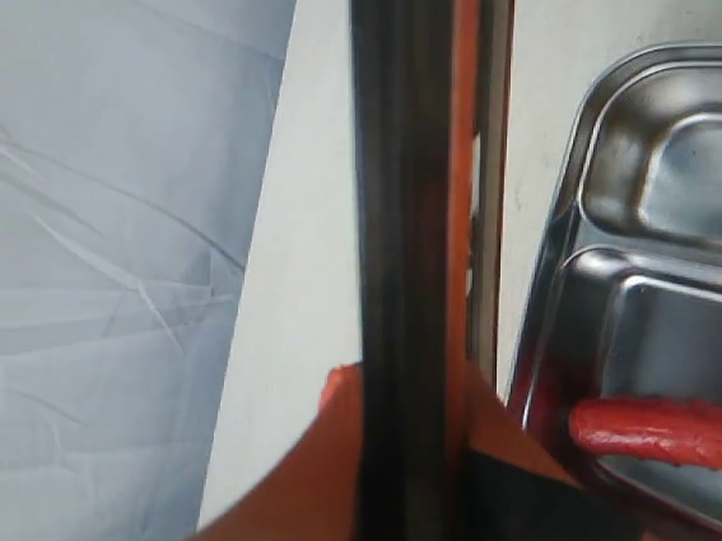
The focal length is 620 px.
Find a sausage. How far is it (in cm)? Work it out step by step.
Pixel: (681, 433)
Opposite edges: (678, 464), (685, 401)
Size in pixels = √((685 - 678)² + (464 - 401)²) = 63 px
True size ≈ 2.7 cm
Depth = focal length · true size / size in pixels = 620 · 2.7 / 63 = 26.6 cm
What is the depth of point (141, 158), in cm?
52.9
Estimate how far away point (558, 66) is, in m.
0.370
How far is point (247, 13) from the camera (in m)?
0.580
